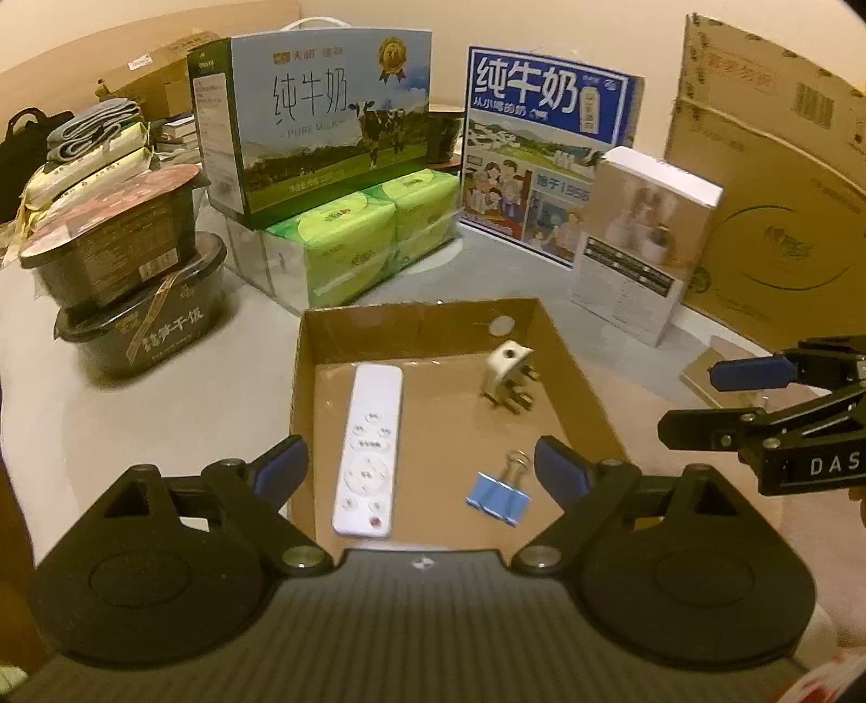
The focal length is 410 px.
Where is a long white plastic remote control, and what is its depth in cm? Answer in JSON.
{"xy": [369, 449], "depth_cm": 28.7}
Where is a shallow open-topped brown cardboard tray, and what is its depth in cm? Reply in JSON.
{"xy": [417, 325], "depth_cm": 35.7}
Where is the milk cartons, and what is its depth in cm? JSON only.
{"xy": [330, 108], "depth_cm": 36.4}
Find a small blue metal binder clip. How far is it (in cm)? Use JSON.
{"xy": [501, 495], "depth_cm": 26.5}
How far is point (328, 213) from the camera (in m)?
0.409
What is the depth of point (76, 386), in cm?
32.4
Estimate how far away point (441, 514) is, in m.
0.267
